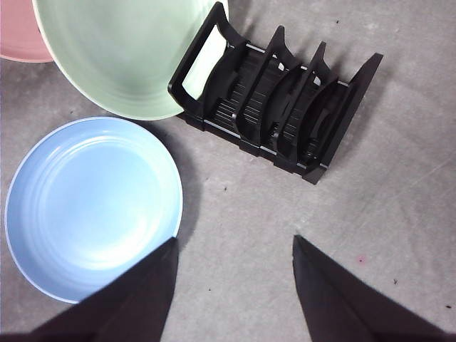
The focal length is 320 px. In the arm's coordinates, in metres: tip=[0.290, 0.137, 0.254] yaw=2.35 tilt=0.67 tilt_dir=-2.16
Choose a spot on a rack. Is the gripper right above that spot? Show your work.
Rack: at (278, 107)
Spot straight below the gripper: (267, 257)
Gap right in the picture ≈ 0.017 m
Gap up in the picture ≈ 0.158 m
Picture right, in the arm's axes = (cos(yaw), sin(yaw)) = (cos(2.35), sin(2.35)) = (-0.703, 0.711)
Picture up, in the arm's axes = (-sin(yaw), cos(yaw)) = (-0.711, -0.703)
Move = gap right · picture right + gap up · picture up = 0.017 · (-0.703, 0.711) + 0.158 · (-0.711, -0.703) = (-0.124, -0.099) m
Target = tip + move = (0.290, 0.137) + (-0.124, -0.099) = (0.166, 0.038) m
Length of the move = √((-0.124)² + (-0.099)²) = 0.159 m
Lined up (within 0.02 m)? 0.159 ≥ 0.02, so no
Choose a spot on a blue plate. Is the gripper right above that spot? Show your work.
Blue plate: at (89, 203)
Spot straight below the gripper: (267, 257)
Gap right in the picture ≈ -0.199 m
Gap up in the picture ≈ 0.059 m
Picture right, in the arm's axes = (cos(yaw), sin(yaw)) = (cos(2.35), sin(2.35)) = (-0.703, 0.711)
Picture up, in the arm's axes = (-sin(yaw), cos(yaw)) = (-0.711, -0.703)
Move = gap right · picture right + gap up · picture up = -0.199 · (-0.703, 0.711) + 0.059 · (-0.711, -0.703) = (0.098, -0.183) m
Target = tip + move = (0.290, 0.137) + (0.098, -0.183) = (0.388, -0.046) m
Length of the move = √(0.098² + (-0.183)²) = 0.208 m
Lined up (within 0.02 m)? 0.208 ≥ 0.02, so no
